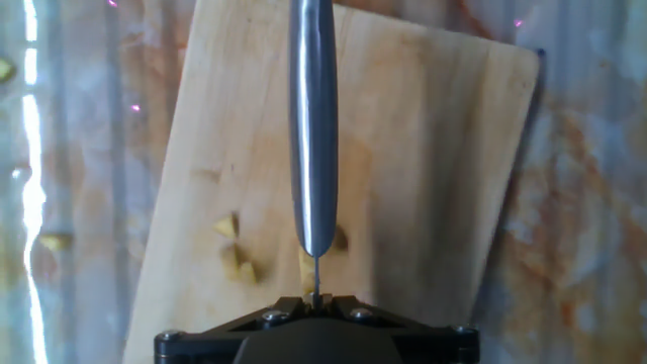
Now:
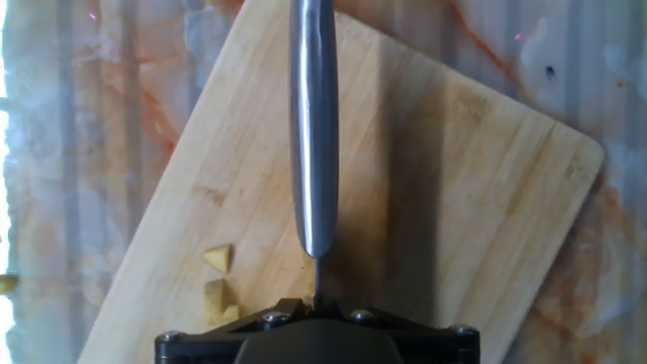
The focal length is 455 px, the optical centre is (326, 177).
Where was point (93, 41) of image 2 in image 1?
[137, 29]
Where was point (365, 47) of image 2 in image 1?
[375, 33]
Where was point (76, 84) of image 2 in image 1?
[122, 67]
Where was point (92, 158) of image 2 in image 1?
[136, 132]
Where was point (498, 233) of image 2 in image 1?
[490, 195]
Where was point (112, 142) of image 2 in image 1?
[154, 117]
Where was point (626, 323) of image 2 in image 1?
[603, 276]
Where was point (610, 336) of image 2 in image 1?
[588, 287]
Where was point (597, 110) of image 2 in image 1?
[578, 89]
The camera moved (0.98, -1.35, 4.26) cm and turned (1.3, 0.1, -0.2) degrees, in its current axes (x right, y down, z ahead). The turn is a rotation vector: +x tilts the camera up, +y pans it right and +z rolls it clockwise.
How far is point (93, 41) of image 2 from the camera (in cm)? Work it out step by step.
Match in image 1: (137, 29)
Lens distortion: small
Without the rotation = (137, 29) rotated by (-1.3, -0.1, 0.2) degrees = (138, 40)
Parallax in x = 138 - 93 = 45 px
Pixels from centre = 138 - 326 = -188 px
Depth = (focal length * move right - pixels from centre * move ahead) / parallax = (455 * 0.98 - (-188) * 4.26) / 45 = (445.9 - (-800.88)) / 45 = 1246.78 / 45 = 27.7 cm
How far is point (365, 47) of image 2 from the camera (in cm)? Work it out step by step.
Match in image 1: (375, 33)
Lens distortion: small
Without the rotation = (375, 33) rotated by (-1.3, -0.1, 0.2) degrees = (374, 44)
Parallax in x = 374 - 365 = 9 px, too small to triangulate
Estimated depth ≈ 27.2 cm
